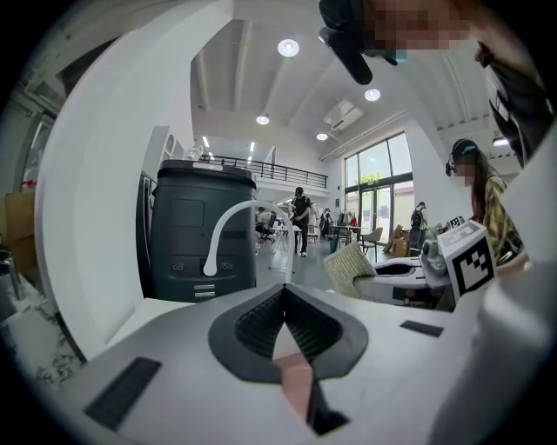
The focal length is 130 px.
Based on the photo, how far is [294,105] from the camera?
159.50 inches

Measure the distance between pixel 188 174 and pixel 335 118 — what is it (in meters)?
5.524

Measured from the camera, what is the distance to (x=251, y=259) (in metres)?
0.692

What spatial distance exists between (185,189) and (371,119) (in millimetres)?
5718

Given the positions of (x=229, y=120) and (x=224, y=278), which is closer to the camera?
(x=224, y=278)

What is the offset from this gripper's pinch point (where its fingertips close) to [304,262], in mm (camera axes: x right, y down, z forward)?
(473, 815, 2503)

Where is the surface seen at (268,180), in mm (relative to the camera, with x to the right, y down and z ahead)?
(-573, -1850, 5909)

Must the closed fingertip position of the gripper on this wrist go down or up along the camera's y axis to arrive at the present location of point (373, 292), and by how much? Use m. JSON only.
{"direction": "down", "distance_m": 0.047}

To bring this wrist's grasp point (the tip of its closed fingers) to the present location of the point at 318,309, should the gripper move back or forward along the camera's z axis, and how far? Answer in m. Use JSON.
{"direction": "back", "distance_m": 0.045}

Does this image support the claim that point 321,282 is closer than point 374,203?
Yes

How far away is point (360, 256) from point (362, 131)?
5716 millimetres

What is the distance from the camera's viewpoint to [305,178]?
631.9cm

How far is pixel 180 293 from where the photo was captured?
0.489m

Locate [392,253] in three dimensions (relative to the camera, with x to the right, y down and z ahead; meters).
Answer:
(3.284, 0.986, 3.135)

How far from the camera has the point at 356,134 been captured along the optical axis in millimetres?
4101

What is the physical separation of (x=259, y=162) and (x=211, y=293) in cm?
615.3

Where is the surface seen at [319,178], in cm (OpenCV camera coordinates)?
(202.2, -216.6, 649.5)

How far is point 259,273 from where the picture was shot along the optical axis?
6.457 ft

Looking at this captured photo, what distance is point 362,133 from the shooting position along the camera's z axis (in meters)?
3.838

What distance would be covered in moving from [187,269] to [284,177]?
6.003m

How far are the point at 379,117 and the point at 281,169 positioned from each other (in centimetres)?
445.7

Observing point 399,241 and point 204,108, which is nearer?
point 399,241

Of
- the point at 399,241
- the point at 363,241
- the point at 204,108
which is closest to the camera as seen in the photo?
the point at 363,241

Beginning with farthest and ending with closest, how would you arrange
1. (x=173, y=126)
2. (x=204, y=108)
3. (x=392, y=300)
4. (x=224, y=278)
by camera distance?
(x=204, y=108) → (x=173, y=126) → (x=224, y=278) → (x=392, y=300)

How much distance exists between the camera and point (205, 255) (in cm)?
55.3

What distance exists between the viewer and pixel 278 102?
3.956m

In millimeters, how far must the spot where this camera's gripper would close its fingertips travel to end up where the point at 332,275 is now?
136
